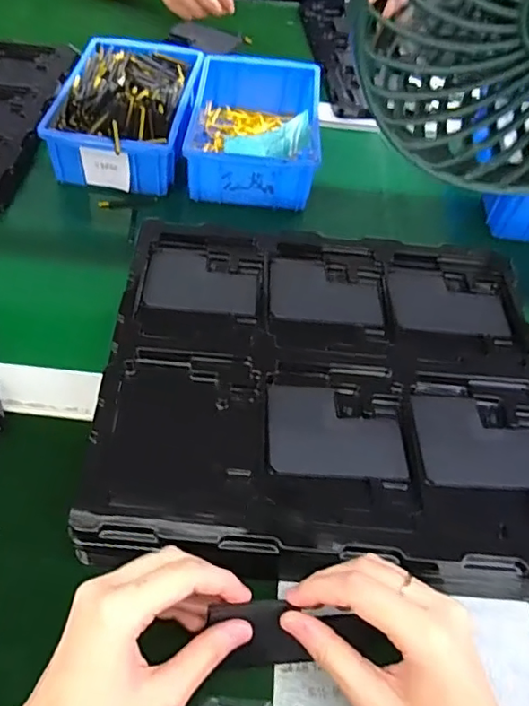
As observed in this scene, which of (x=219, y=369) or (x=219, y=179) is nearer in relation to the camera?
(x=219, y=369)

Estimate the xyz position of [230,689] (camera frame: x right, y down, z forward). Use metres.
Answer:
(-0.021, 0.195, 0.327)

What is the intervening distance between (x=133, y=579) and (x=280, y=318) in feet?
0.766

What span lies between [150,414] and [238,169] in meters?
0.295

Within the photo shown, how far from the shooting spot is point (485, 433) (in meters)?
0.401

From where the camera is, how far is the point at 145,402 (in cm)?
38.4

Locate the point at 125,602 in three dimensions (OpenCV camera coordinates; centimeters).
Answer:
(-6.6, 11.8, 26.2)

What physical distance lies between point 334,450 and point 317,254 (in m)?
0.188

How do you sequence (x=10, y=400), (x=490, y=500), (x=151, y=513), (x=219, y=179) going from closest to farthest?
(x=151, y=513) < (x=490, y=500) < (x=10, y=400) < (x=219, y=179)

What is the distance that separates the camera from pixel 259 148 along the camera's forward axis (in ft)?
2.049

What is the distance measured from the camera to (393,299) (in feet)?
1.556

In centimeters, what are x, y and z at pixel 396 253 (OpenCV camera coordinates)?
(11.2, -8.6, 49.9)

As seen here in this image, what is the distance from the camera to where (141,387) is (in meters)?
0.389

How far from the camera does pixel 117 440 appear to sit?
36.4cm

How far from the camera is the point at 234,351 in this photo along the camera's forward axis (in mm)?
415

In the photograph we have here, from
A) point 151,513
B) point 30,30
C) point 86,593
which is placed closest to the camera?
point 86,593

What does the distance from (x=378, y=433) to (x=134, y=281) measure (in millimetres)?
222

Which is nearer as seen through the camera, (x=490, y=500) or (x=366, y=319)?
(x=490, y=500)

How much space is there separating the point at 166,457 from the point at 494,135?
26.7cm

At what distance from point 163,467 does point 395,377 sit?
0.584 ft

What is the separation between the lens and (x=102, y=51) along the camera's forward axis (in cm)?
64.1

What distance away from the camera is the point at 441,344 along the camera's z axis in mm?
445
